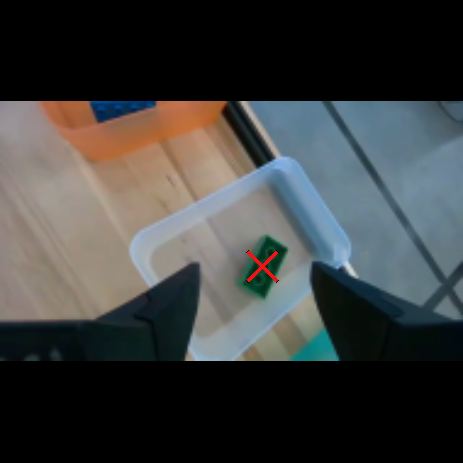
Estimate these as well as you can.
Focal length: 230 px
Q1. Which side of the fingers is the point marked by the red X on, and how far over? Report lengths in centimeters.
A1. right: 1.9

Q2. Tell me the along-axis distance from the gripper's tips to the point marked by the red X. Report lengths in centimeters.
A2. 13.6

